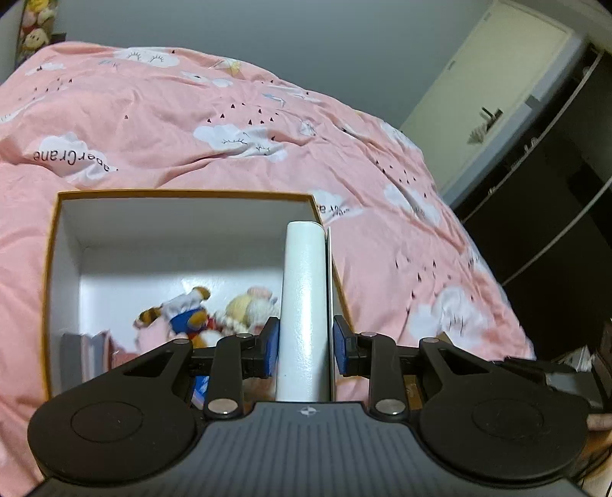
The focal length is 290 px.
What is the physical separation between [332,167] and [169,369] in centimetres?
60.2

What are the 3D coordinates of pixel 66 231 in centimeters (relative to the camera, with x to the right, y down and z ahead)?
(-23.6, -2.2, 20.7)

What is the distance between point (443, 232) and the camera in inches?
24.51

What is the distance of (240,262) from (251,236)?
0.116ft

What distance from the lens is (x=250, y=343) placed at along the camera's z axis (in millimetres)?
98

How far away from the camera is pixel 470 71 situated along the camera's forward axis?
117.6 cm

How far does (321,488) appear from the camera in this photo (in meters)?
0.037

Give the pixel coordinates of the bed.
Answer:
(191, 126)

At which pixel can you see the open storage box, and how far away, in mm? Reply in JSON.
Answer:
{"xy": [183, 197], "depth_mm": 250}

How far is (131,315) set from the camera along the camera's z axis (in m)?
0.257

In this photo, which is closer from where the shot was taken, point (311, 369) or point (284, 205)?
point (311, 369)

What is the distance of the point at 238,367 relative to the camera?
77 mm

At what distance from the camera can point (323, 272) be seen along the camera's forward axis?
0.499 feet

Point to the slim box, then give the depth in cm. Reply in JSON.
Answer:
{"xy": [304, 306], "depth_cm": 13.5}

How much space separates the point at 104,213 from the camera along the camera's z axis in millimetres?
226

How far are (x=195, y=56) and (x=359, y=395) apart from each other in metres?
0.995

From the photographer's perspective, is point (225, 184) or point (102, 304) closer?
point (102, 304)

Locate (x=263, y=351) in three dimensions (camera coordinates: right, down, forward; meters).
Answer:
(-0.014, 0.035, 0.097)

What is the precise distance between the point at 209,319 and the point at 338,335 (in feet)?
0.598

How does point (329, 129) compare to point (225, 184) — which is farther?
point (329, 129)
